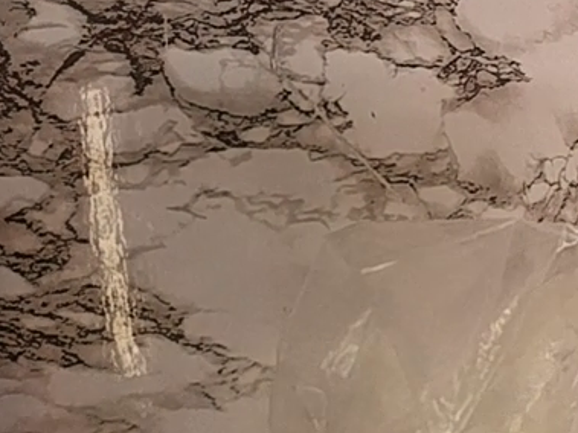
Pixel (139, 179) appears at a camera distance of 14.3cm.
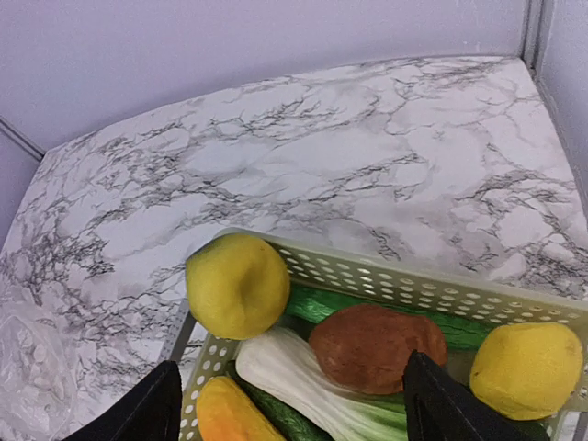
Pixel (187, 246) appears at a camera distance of 35.9cm.
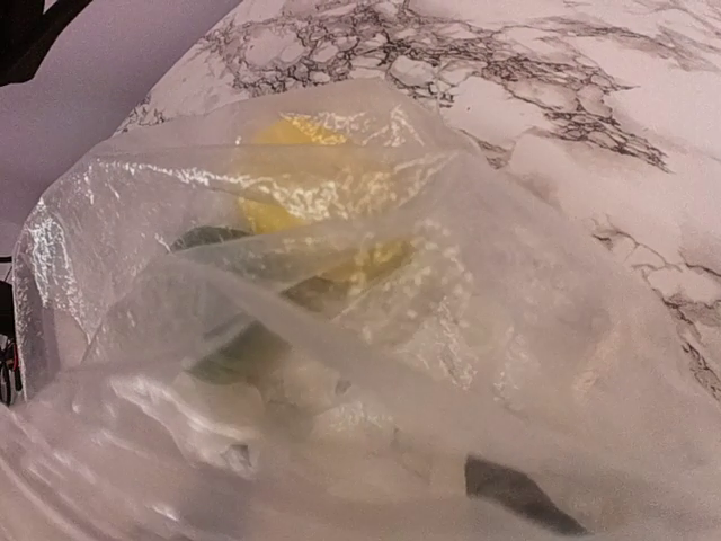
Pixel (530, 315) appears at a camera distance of 13.0cm.
